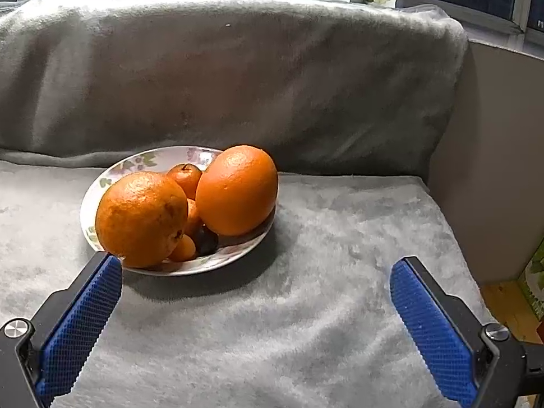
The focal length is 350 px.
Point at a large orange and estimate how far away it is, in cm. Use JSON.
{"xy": [237, 188], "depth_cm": 25.8}
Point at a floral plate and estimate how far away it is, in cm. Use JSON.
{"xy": [156, 160], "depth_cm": 36.5}
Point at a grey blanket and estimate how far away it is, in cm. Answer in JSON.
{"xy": [268, 393], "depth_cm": 17.8}
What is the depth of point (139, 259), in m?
0.221
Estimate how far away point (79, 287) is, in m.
0.086
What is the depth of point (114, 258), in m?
0.107
